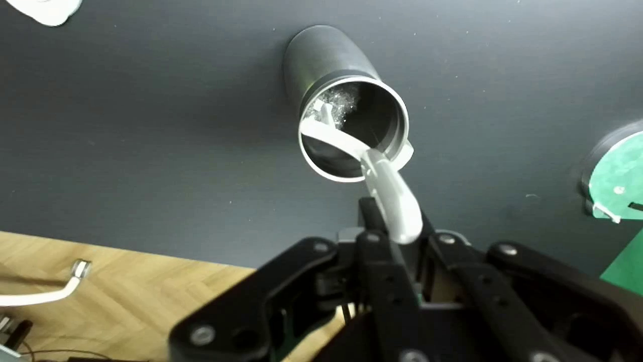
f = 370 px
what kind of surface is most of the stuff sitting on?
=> a dark, matte tabletop
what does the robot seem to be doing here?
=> it seems to be putting a white and grey handled tool into a container, or taking it out.
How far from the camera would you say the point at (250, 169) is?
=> Approximately 0.542m.
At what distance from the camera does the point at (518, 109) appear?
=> Approximately 0.543m.
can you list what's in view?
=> a grey cylindrical container, a white and grey handled tool, a black gripper, something round and green, a white object in the corner, a wood floor and some cables
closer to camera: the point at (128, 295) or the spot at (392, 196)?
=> The spot at (392, 196).
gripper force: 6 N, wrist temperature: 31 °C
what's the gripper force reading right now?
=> 6 N
